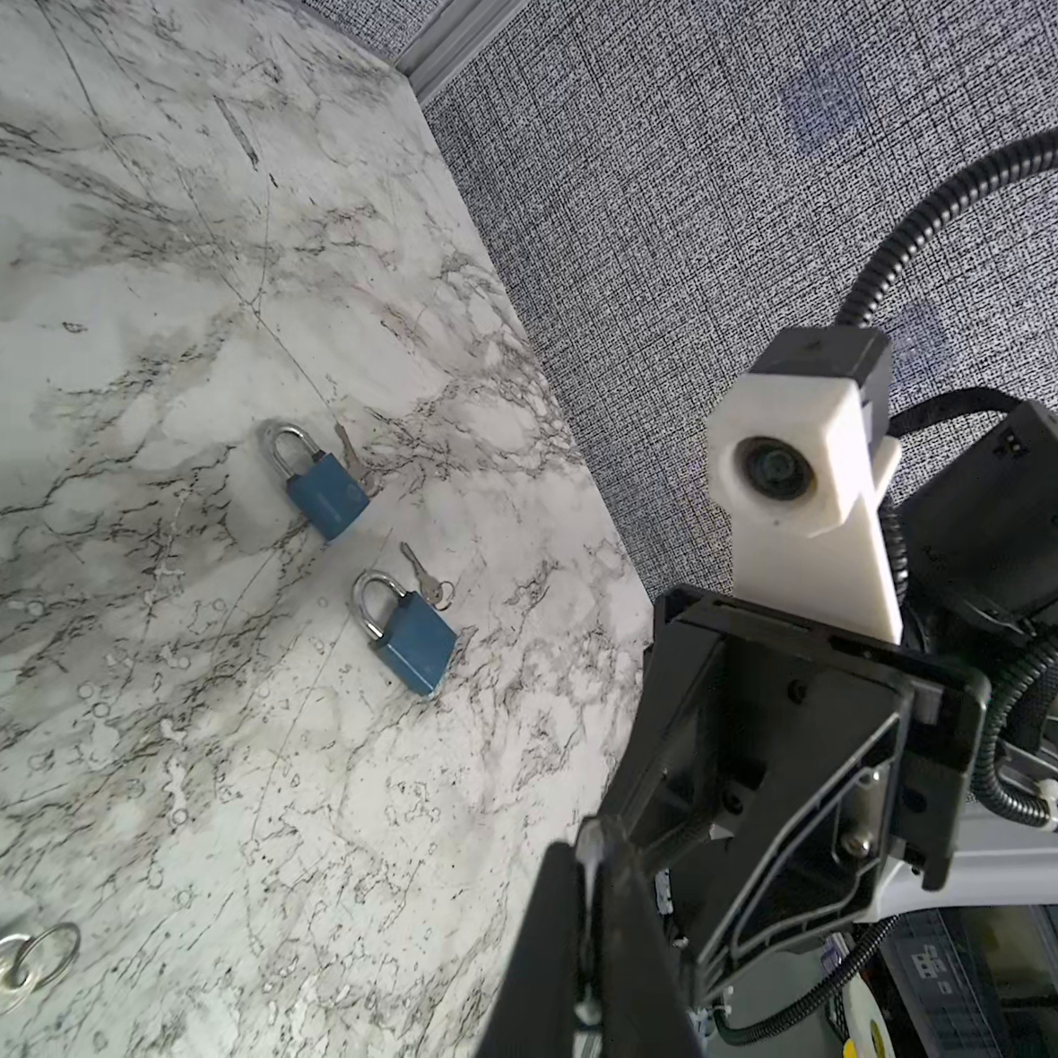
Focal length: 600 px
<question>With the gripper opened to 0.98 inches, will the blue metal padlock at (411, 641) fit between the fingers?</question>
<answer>no</answer>
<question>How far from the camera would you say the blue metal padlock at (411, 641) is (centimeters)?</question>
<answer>about 33.8 centimeters</answer>
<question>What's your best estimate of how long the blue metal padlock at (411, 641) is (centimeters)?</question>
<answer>about 7.0 centimeters</answer>
